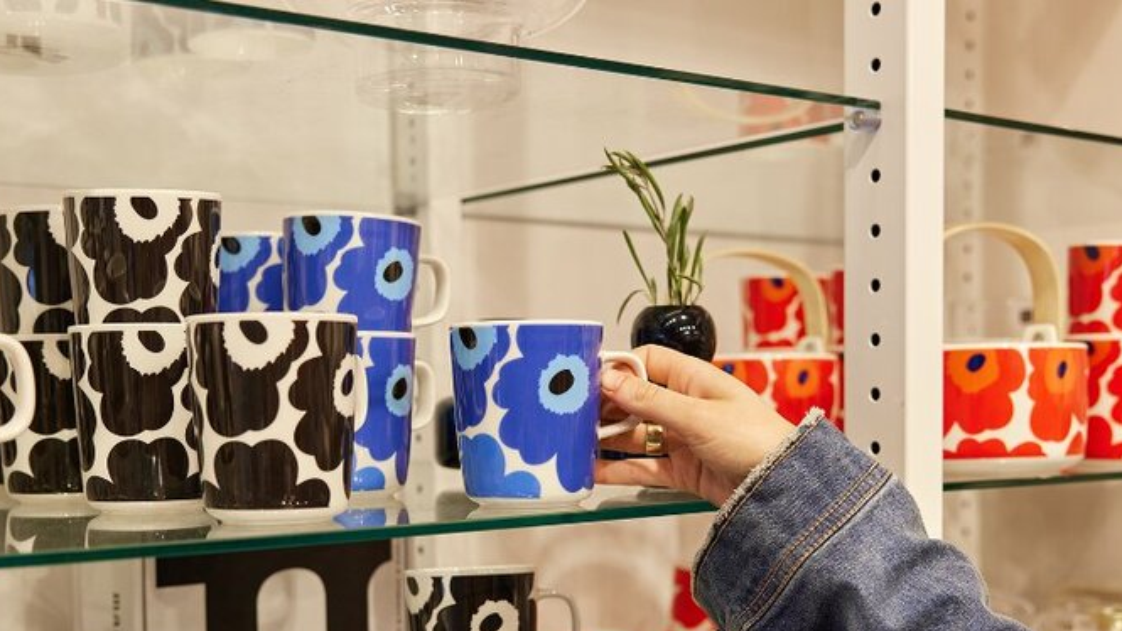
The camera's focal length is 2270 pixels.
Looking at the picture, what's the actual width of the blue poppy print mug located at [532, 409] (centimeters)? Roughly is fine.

~10 centimetres

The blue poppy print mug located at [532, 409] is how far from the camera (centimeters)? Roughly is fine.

~118 centimetres

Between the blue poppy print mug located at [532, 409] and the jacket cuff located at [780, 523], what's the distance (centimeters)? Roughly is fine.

~14 centimetres

